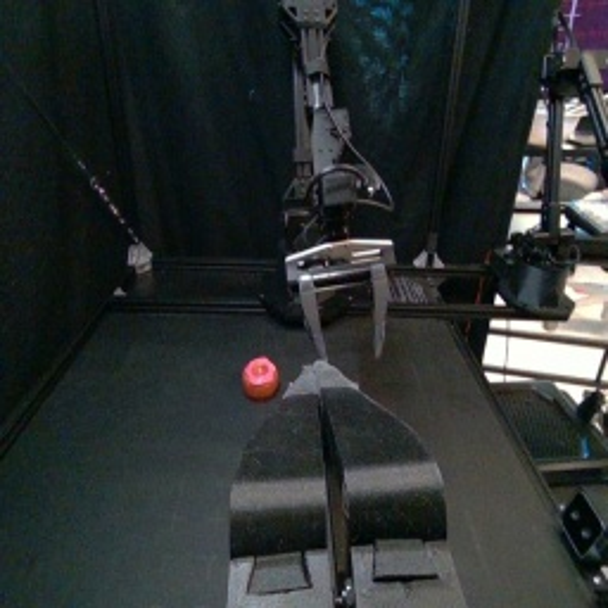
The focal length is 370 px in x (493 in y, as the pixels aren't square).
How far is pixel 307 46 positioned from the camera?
27.32 inches

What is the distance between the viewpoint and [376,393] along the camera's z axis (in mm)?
689
